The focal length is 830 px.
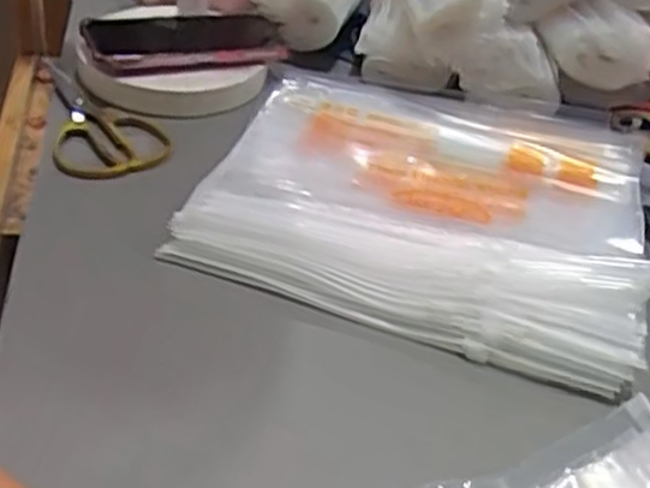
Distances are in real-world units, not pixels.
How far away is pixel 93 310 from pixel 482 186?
0.302 meters

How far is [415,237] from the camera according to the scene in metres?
0.539

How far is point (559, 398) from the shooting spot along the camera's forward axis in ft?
1.606

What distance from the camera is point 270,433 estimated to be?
44.9 centimetres

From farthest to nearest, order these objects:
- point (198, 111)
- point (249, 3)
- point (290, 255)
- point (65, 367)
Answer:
point (249, 3)
point (198, 111)
point (290, 255)
point (65, 367)

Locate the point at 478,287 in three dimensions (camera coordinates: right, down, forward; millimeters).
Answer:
(93, 27, 505)

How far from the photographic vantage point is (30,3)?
29.42 inches

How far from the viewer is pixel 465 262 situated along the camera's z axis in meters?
0.515

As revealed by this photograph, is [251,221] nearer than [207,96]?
Yes

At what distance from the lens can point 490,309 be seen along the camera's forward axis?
1.640 ft

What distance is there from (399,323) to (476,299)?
0.161 ft

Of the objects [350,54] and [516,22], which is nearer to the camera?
[516,22]

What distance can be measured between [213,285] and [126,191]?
118 millimetres

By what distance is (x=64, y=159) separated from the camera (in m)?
0.617

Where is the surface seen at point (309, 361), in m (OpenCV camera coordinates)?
(-0.009, 0.070, 0.493)

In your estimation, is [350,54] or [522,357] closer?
[522,357]

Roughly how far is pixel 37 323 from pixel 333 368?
18.1 centimetres

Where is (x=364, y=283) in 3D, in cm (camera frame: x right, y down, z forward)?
(2.5, 2.5, 51.9)

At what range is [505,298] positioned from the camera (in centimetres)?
50.0

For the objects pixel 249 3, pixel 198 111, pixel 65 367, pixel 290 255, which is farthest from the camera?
pixel 249 3

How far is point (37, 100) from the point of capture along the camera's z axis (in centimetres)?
72.4

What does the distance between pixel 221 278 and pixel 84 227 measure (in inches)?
4.35

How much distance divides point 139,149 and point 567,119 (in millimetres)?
363
